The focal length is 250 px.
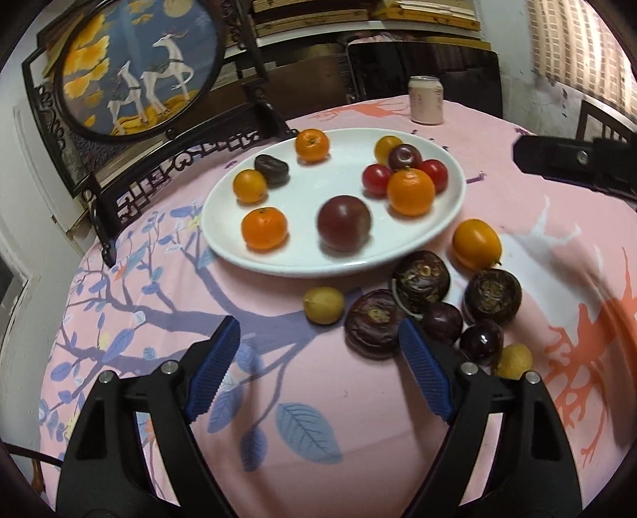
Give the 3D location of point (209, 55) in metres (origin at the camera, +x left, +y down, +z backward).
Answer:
(0.186, -0.337, -0.285)

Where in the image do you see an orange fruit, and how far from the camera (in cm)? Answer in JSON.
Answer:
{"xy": [477, 244], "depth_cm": 13.8}

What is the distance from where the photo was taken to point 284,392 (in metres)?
0.125

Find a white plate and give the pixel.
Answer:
(303, 263)

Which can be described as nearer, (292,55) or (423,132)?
(423,132)

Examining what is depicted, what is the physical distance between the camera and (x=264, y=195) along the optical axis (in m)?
0.256

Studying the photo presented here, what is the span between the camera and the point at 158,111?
11.13 inches

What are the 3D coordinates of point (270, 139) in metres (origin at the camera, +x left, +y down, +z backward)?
(0.094, -0.223, -0.439)

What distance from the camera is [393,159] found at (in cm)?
21.7

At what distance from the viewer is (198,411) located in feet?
0.200

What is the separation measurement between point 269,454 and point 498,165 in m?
0.369

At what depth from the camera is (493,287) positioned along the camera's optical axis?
11.8 centimetres

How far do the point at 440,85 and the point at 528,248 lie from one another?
1.138ft

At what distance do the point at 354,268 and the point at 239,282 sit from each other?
4.04 inches

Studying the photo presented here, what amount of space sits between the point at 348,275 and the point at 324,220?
0.144ft

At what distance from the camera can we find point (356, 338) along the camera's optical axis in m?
0.127

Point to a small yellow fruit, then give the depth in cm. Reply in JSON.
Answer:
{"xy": [323, 305], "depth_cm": 14.1}

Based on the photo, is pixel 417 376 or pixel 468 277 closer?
pixel 417 376

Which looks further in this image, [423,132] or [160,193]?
[160,193]

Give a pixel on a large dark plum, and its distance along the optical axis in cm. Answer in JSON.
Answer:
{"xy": [344, 223], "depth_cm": 16.0}

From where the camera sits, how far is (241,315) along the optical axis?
0.168 m

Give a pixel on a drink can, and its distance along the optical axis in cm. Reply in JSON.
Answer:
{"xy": [426, 100], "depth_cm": 33.9}
